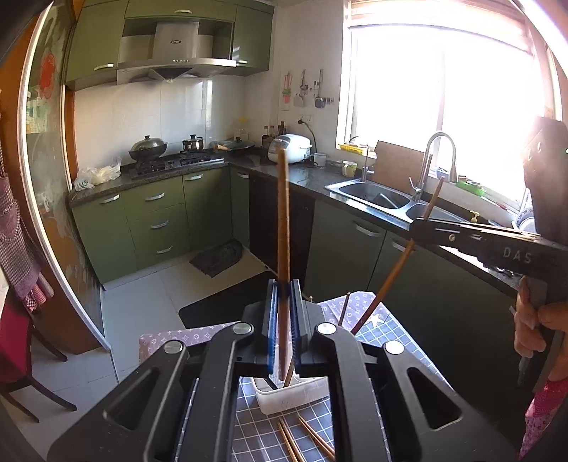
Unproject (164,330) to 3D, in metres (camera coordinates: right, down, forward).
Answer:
(-0.740, 0.617, 1.138)

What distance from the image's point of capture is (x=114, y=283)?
135.9cm

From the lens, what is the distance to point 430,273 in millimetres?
698

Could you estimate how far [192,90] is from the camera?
1603 mm

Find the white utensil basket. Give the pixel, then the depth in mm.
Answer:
(295, 393), 228 mm

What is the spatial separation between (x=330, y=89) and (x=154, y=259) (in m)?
1.904

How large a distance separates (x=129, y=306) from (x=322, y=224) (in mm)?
1446

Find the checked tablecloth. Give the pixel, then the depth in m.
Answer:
[382,329], 0.453 m

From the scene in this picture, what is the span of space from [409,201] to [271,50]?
1.776 metres

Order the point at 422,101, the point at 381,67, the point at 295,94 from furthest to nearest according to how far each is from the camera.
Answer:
the point at 295,94, the point at 381,67, the point at 422,101

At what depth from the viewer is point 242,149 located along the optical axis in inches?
72.99

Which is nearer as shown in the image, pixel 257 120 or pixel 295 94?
pixel 295 94

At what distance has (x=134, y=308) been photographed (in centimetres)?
123.7

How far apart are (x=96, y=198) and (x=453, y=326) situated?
208.1cm

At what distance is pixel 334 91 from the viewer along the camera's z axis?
1346 mm

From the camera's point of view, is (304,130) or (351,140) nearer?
(351,140)

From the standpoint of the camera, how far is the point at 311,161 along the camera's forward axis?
5.361 feet

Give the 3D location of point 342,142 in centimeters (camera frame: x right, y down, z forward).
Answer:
(44.7, -67.5, 148.9)

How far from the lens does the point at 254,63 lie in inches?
58.83
